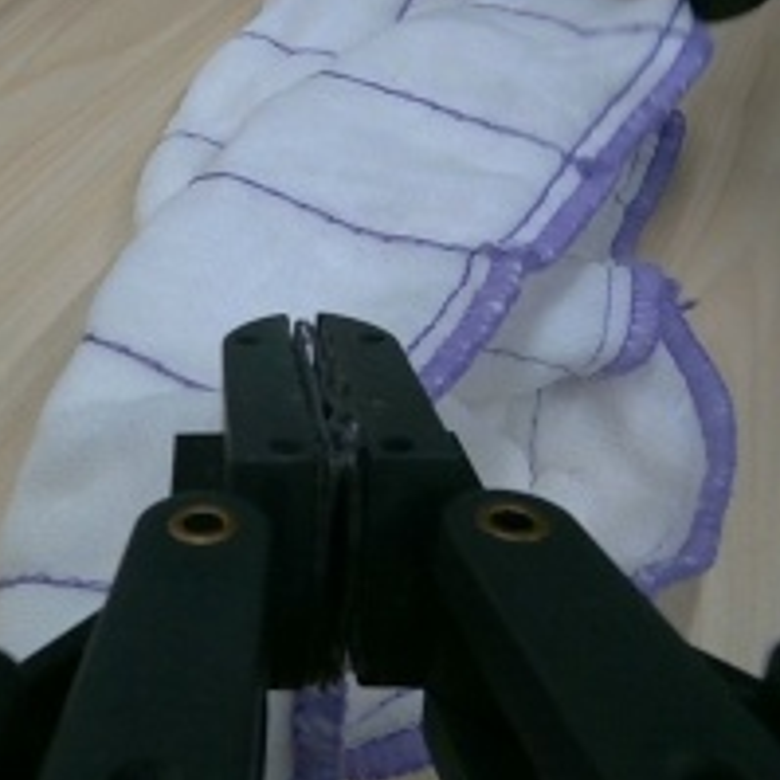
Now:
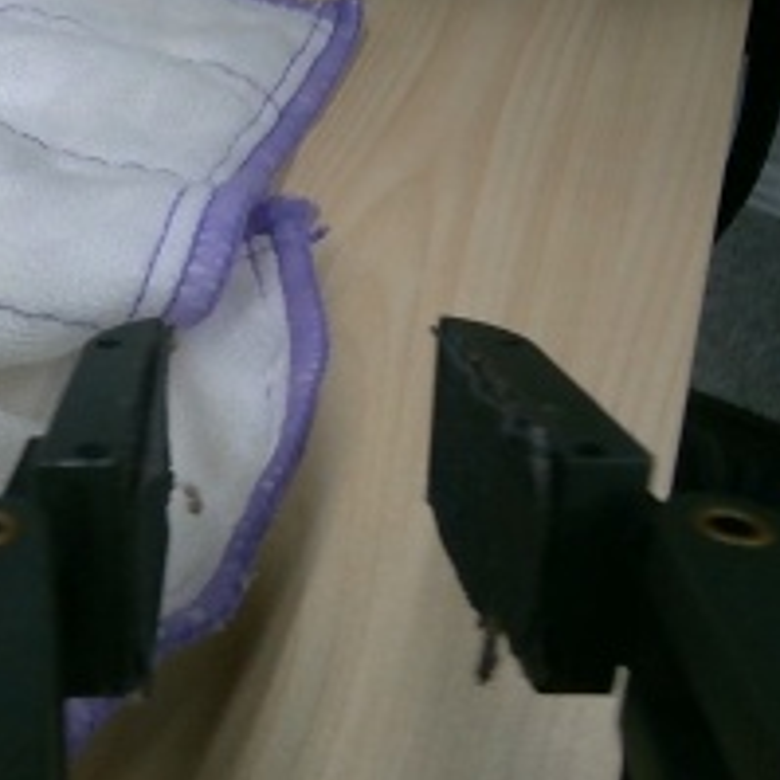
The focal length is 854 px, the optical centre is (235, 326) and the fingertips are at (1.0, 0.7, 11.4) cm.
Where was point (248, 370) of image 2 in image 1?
[666, 404]
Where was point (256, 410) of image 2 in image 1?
[678, 436]
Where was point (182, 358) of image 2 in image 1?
[606, 391]
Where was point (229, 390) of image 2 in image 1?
[653, 418]
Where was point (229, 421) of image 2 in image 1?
[659, 442]
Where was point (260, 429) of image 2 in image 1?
[687, 451]
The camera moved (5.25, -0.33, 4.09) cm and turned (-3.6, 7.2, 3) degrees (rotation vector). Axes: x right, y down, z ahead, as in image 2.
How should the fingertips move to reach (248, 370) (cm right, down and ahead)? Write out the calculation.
Same point in image 1: (666, 404)
Lens distortion: small
With the camera's turn undone = (666, 404) rotated by (3.6, -7.2, -3) degrees = (540, 329)
Shift in x = 540 − 248 = 292 px
Pixels from centre = 540 − 235 = 305 px
Depth = (focal length × move right − pixels from centre × move ahead) / shift = (854 × 5.25 − 305 × 4.09) / 292 = (4483.5 − 1247.45) / 292 = 3236.05 / 292 = 11.1 cm
Right of the camera = (x − centre x) × depth / focal length = (248 − 235) × 11.1 / 854 = 0.2 cm
Down from the camera = (y − centre y) × depth / focal length = (370 − 326) × 11.1 / 854 = 0.6 cm
Offset = (right, down, depth) − fingertips = (0.2, 0.6, 11.1) − (1.0, 0.7, 11.4) = (-0.8, -0.1, -0.3) cm
Between the fingers? yes
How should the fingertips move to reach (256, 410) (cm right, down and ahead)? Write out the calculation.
Same point in image 1: (678, 436)
Lens distortion: small
With the camera's turn undone = (678, 436) rotated by (3.6, -7.2, -3) degrees = (551, 358)
Shift in x = 551 − 256 = 295 px
Pixels from centre = 551 − 235 = 316 px
Depth = (focal length × move right − pixels from centre × move ahead) / shift = (854 × 5.25 − 316 × 4.09) / 295 = (4483.5 − 1292.44) / 295 = 3191.06 / 295 = 10.8 cm
Right of the camera = (x − centre x) × depth / focal length = (256 − 235) × 10.8 / 854 = 0.3 cm
Down from the camera = (y − centre y) × depth / focal length = (410 − 326) × 10.8 / 854 = 1.1 cm
Offset = (right, down, depth) − fingertips = (0.3, 1.1, 10.8) − (1.0, 0.7, 11.4) = (-0.7, 0.4, -0.6) cm
Between the fingers? yes
